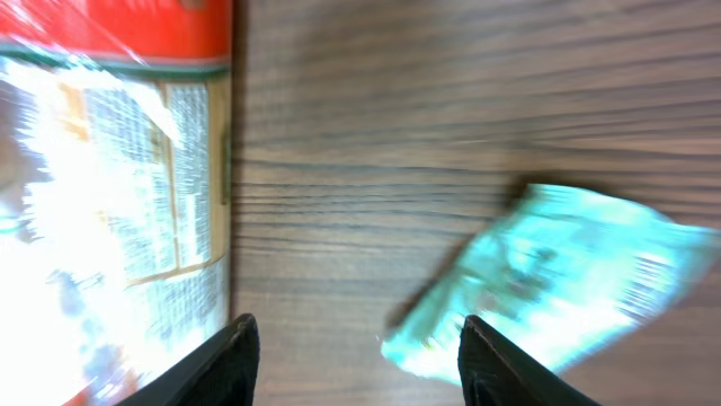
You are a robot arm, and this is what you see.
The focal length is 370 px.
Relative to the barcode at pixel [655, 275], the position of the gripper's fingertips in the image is lower.
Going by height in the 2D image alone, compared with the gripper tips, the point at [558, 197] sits higher.
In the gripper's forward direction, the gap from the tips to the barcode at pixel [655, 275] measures 5.3cm.
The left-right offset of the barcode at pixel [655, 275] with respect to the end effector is 12.3cm right.
